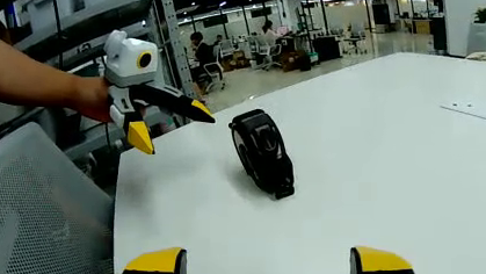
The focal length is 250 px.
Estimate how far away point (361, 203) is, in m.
0.236
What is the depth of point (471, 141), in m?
0.273
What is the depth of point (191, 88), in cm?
102.9
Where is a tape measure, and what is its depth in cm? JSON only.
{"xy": [256, 137], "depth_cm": 27.3}
